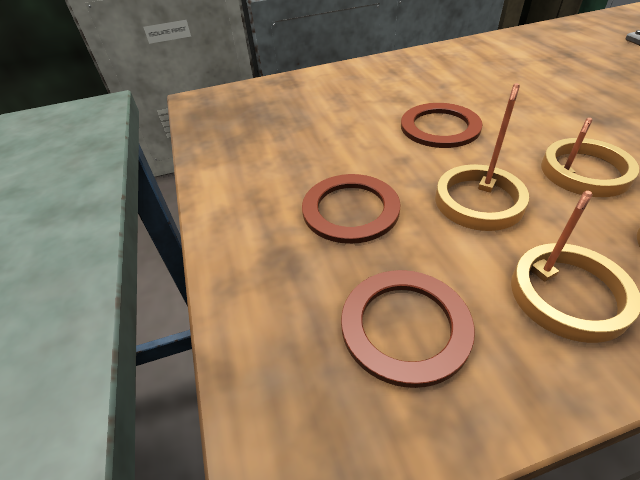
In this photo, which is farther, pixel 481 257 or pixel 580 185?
pixel 580 185

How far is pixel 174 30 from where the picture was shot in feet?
4.942

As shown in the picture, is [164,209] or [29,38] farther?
[29,38]

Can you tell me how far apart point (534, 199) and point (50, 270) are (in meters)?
0.482

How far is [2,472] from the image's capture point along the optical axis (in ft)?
0.800

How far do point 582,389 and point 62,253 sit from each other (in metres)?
0.450

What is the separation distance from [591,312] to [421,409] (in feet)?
0.544

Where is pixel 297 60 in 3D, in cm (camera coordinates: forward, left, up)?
(172.8, 9.9, 78.7)

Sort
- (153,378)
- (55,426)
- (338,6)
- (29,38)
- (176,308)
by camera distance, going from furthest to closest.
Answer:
1. (29,38)
2. (338,6)
3. (176,308)
4. (153,378)
5. (55,426)

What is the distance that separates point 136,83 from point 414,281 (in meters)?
1.639

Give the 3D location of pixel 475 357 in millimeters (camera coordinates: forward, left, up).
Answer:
(297, -117, -89)

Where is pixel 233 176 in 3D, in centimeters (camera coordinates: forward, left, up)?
(47.9, 10.5, 7.7)

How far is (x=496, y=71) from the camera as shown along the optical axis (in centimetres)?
63.1

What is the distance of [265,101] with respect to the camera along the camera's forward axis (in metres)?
0.611

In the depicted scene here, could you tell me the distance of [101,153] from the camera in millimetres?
497

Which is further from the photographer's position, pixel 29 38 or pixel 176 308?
pixel 29 38

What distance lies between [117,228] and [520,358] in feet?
1.250

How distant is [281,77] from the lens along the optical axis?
668 mm

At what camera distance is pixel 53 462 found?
246 millimetres

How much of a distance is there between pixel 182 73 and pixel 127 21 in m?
0.253

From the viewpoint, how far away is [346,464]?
0.828 ft

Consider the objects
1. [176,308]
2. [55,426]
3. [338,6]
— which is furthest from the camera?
[338,6]

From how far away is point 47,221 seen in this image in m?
0.411
